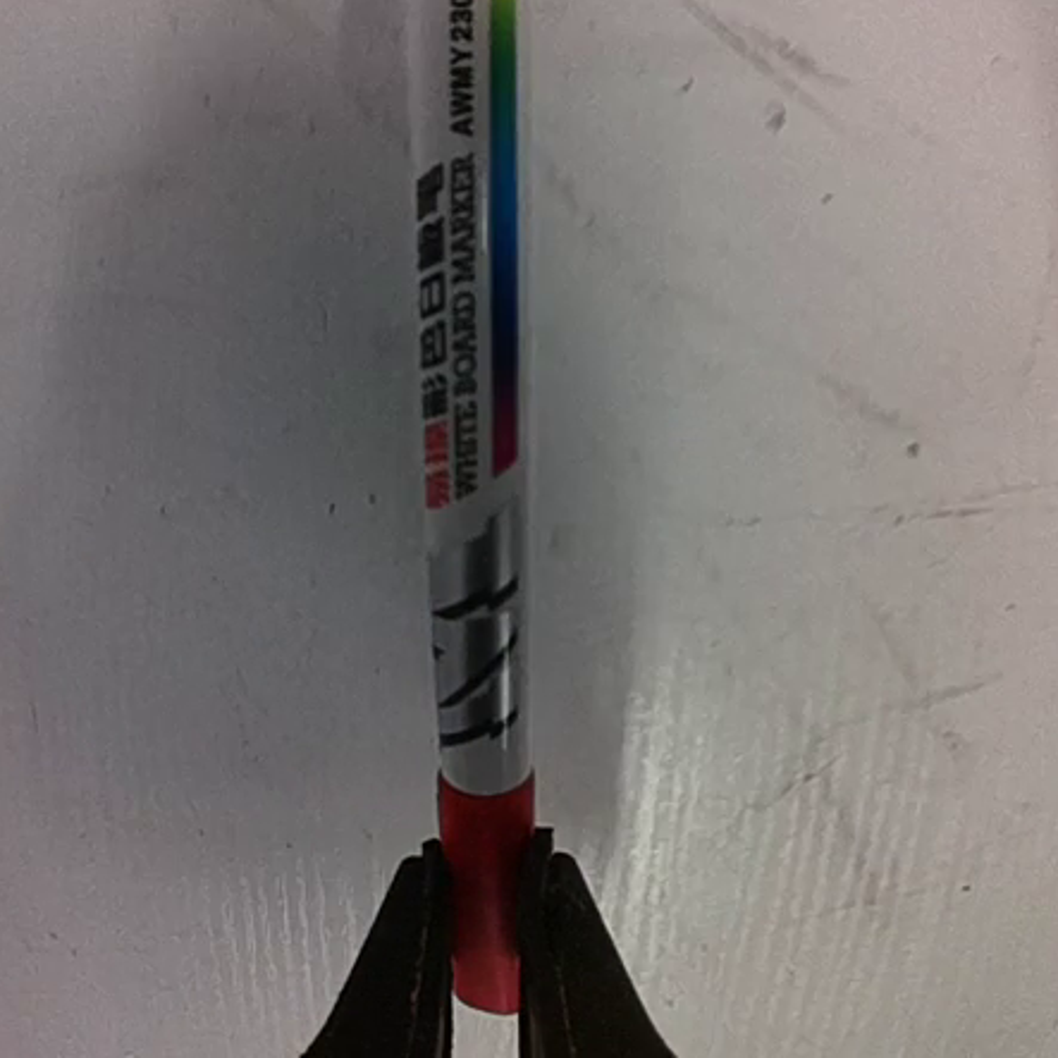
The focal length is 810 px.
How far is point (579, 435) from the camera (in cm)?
12.8
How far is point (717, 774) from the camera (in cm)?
12.9
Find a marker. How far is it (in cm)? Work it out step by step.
Location: (464, 17)
Endpoints: (422, 463), (520, 462)
Size in pixels = sqrt((520 - 422)^2 + (463 - 462)^2) = 98 px
Physical size ≈ 1.5 cm
Distance from the camera = focal length * physical size / size in pixels = 810 * 1.5 / 98 = 12.4 cm
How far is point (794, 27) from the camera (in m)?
0.132
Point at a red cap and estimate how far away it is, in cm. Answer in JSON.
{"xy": [486, 829], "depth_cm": 8.7}
